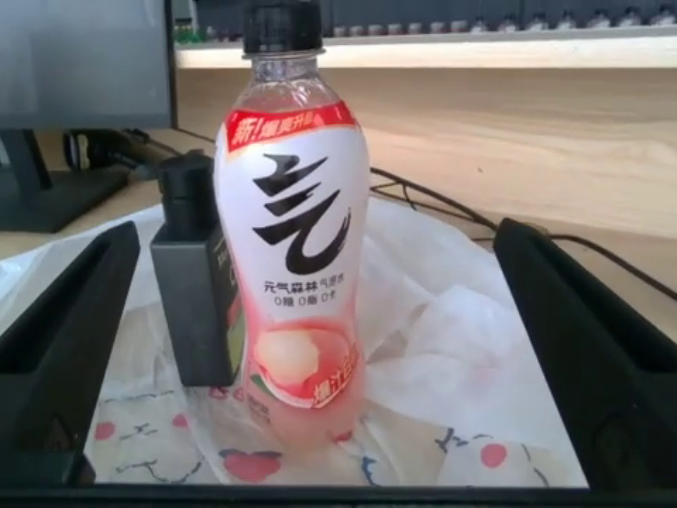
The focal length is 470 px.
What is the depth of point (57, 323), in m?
0.087
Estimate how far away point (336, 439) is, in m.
0.246
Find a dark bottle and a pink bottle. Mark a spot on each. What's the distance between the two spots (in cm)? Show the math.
Dark bottle: at (189, 249), depth: about 24.6 cm
Pink bottle: at (292, 154), depth: about 16.7 cm
Gap in the image plane: about 6.3 cm
Depth gap = 24.6 - 16.7 = 7.9 cm
Distance = sqrt(gap in the image plane^2 + depth gap^2) = sqrt(6.3^2 + 7.9^2) = 10.1 cm
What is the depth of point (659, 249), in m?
0.405
